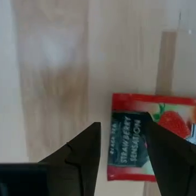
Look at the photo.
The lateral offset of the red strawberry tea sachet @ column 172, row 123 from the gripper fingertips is 1.3 inches to the right.
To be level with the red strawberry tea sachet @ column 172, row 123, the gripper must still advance 0.3 inches.
